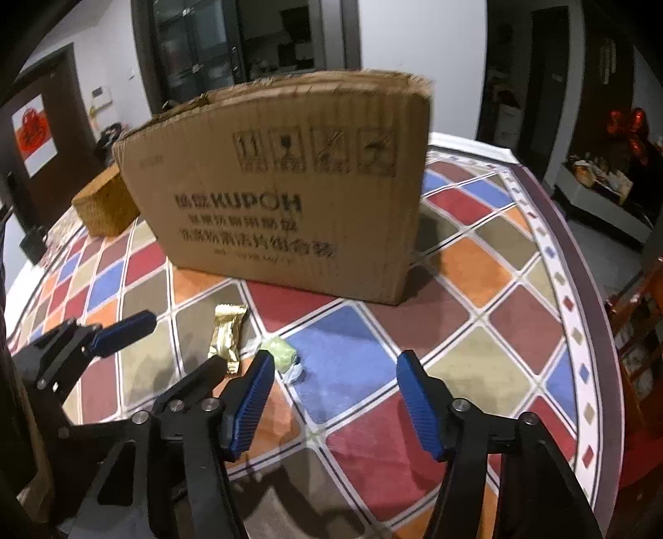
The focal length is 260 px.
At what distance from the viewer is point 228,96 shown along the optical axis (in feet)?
0.682

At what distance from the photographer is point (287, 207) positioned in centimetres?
14.0

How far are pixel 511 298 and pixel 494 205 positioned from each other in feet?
0.528

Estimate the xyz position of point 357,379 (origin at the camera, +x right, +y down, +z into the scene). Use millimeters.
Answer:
(15, 62, 160)

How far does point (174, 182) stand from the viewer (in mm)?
141

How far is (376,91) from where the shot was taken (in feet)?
0.260

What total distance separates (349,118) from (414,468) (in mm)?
186

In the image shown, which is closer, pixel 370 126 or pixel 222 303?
pixel 370 126

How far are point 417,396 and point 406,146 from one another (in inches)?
3.97

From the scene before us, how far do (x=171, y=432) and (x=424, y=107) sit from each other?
0.501 ft

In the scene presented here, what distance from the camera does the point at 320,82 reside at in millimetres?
186

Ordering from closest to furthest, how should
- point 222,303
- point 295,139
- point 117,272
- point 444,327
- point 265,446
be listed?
point 295,139
point 265,446
point 444,327
point 222,303
point 117,272

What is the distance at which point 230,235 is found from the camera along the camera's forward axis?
17.2 centimetres

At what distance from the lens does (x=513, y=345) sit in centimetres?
16.2

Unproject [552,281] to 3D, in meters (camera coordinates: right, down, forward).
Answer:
(0.226, -0.004, 0.196)

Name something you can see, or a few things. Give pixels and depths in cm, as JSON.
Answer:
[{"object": "green candy", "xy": [281, 349], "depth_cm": 16.6}, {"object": "gold snack", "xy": [227, 335], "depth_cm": 17.7}]

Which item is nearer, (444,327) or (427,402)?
(427,402)

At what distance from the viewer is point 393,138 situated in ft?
0.308
